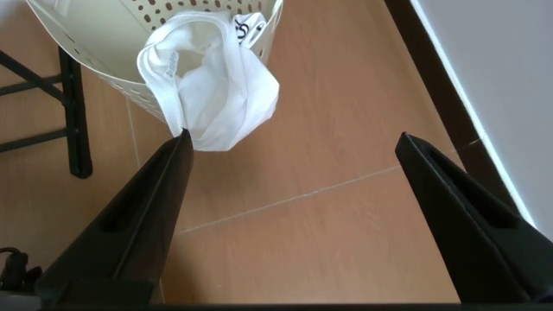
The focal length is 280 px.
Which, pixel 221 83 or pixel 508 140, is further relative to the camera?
pixel 508 140

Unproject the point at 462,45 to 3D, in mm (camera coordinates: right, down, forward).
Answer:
(443, -264, 659)

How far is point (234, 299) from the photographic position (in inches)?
24.74

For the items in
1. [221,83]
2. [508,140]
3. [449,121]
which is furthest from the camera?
[449,121]

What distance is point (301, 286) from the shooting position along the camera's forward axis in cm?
64.4

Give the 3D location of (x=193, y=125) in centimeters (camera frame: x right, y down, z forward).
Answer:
(-12.4, -4.6, 42.2)

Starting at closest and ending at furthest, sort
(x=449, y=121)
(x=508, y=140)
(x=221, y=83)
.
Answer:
(x=221, y=83) < (x=508, y=140) < (x=449, y=121)

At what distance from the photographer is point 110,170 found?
0.705 metres

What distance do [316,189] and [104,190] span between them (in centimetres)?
53.0

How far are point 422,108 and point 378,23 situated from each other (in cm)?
30.0

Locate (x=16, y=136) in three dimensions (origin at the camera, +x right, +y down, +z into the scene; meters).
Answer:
(-0.676, -0.050, 0.718)

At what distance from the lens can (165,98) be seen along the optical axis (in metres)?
0.404

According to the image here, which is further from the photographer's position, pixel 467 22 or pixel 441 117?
pixel 441 117

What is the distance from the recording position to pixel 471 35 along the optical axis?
0.633 meters

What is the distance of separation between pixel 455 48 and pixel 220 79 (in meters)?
0.610

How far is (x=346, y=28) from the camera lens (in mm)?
850

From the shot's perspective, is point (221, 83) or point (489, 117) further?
point (489, 117)

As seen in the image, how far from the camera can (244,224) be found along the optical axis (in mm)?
683

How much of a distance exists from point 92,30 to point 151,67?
0.260 meters

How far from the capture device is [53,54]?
0.788m

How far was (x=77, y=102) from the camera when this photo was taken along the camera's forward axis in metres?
0.740

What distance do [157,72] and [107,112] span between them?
43.4 cm

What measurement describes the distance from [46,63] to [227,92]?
715mm
